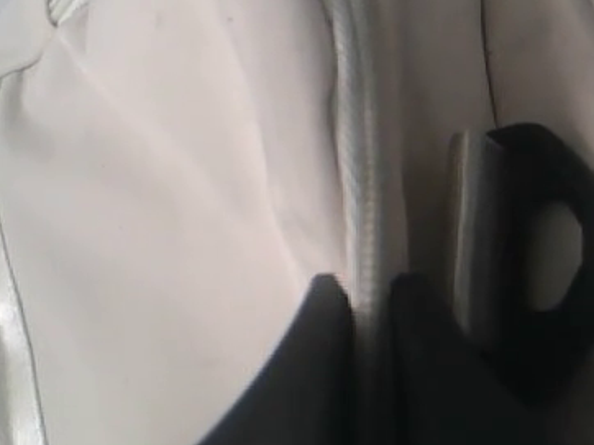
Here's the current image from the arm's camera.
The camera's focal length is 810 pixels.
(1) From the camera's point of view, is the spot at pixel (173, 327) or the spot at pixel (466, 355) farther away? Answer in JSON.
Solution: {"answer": "spot at pixel (173, 327)"}
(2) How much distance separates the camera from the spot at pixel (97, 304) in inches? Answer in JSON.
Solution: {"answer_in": 9.7}
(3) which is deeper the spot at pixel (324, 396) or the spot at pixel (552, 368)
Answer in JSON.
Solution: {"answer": "spot at pixel (552, 368)"}
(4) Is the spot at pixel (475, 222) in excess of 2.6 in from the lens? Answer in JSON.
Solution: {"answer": true}
